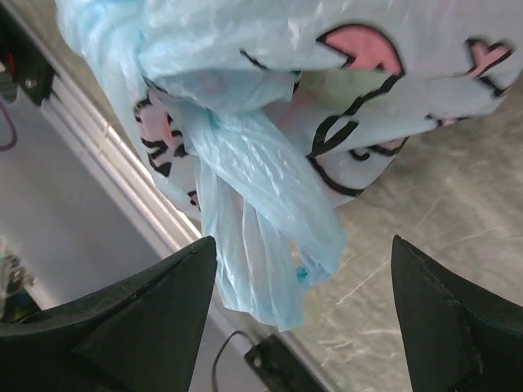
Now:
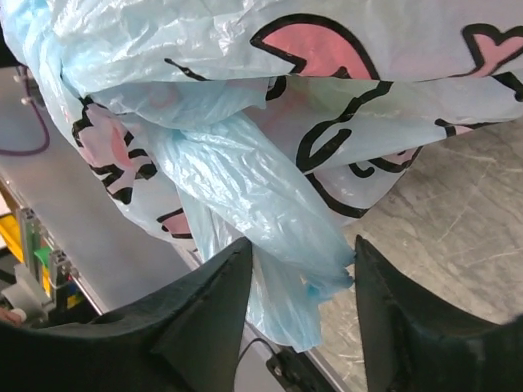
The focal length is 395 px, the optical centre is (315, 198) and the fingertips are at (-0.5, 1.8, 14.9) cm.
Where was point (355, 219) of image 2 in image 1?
[352, 199]
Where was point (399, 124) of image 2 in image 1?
[396, 117]
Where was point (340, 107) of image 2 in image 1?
[347, 104]
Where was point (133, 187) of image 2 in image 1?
[172, 163]
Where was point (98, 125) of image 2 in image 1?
[155, 105]
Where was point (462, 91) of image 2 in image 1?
[450, 91]
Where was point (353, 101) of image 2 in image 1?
[358, 99]
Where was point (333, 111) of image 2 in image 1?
[341, 107]
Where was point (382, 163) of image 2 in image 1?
[378, 149]
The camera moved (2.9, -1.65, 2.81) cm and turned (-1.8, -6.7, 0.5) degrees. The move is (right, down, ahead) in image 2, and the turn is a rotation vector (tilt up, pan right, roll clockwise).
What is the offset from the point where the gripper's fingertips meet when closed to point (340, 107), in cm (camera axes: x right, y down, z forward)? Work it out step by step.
In image 1: (347, 104)
Lens distortion: small
Corrected for the turn = (347, 104) rotated by (1.8, 6.7, -0.5) degrees = (394, 89)
Disparity in x = 394 − 340 = 54 px
Pixels from centre = 394 − 315 = 79 px
Depth = (focal length × move right − pixels from centre × move ahead) / disparity = (395 × 2.9 − 79 × 2.81) / 54 = (1145.5 − 221.99) / 54 = 923.51 / 54 = 17.1 cm
Right of the camera = (x − centre x) × depth / focal length = (340 − 315) × 17.1 / 395 = 1.1 cm
Down from the camera = (y − centre y) × depth / focal length = (107 − 198) × 17.1 / 395 = -3.9 cm
From the fingertips = (right, down, depth) − fingertips = (1.1, -3.9, 17.1) − (-0.5, 1.8, 14.9) = (1.6, -5.7, 2.2) cm
Would closing now pinch that exact spot? no
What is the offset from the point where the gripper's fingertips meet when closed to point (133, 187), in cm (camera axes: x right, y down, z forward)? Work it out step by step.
In image 1: (172, 163)
Lens distortion: small
Corrected for the turn = (172, 163) rotated by (1.8, 6.7, -0.5) degrees = (222, 153)
Disparity in x = 222 − 133 = 89 px
Pixels from centre = 222 − 315 = -93 px
Depth = (focal length × move right − pixels from centre × move ahead) / disparity = (395 × 2.9 − (-93) × 2.81) / 89 = (1145.5 − (-261.33)) / 89 = 1406.83 / 89 = 15.8 cm
Right of the camera = (x − centre x) × depth / focal length = (133 − 315) × 15.8 / 395 = -7.3 cm
Down from the camera = (y − centre y) × depth / focal length = (187 − 198) × 15.8 / 395 = -0.4 cm
From the fingertips = (right, down, depth) − fingertips = (-7.3, -0.4, 15.8) − (-0.5, 1.8, 14.9) = (-6.8, -2.2, 0.9) cm
Would closing now pinch that exact spot? no
